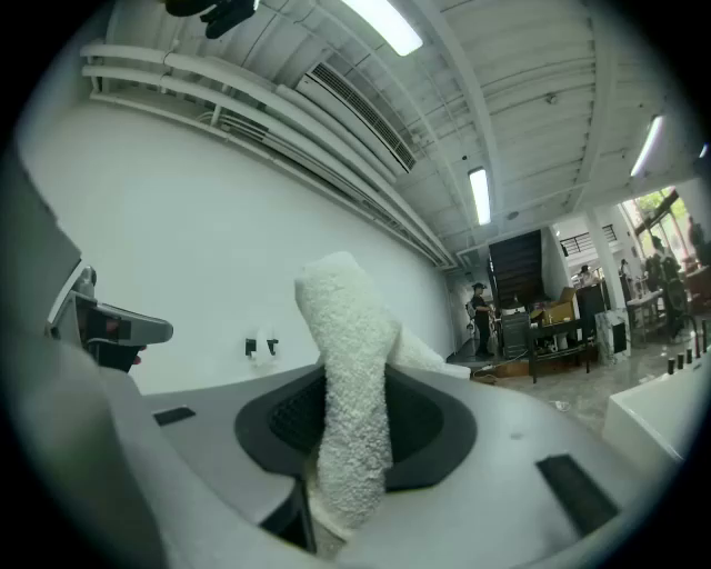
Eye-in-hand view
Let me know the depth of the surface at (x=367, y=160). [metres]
1.461 metres
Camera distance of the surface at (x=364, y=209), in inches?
82.3 inches
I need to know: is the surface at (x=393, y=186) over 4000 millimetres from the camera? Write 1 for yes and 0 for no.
0
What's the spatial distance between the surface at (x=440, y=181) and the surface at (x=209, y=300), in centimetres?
278.7 centimetres
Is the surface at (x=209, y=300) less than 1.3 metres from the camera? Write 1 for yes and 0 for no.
1
